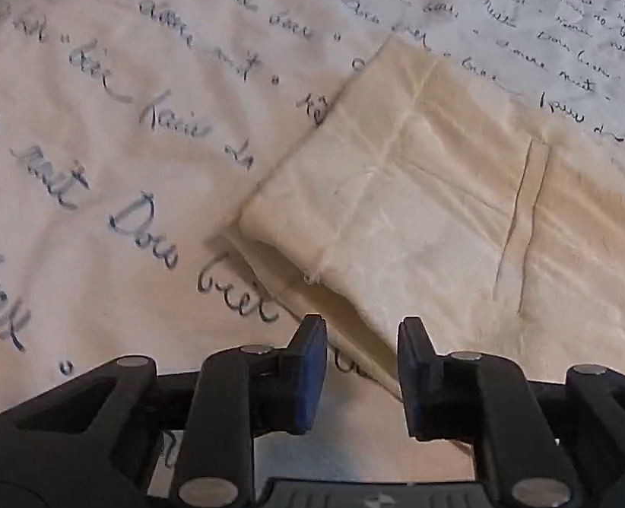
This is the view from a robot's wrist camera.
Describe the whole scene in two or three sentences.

A black two-jaw gripper reaches in from the bottom of the view toward a folded cream-coloured cloth. The cloth lies on a larger pale fabric covered in dark cursive writing. The light looks warm on the left and cooler toward the top right.

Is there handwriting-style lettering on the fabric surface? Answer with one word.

Yes

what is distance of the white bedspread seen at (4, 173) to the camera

22.7 centimeters.

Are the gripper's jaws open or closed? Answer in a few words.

They are open.

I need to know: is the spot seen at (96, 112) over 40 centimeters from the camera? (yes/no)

No.

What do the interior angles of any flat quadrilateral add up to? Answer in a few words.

360 degrees

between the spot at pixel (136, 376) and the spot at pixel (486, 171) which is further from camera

The spot at pixel (486, 171).

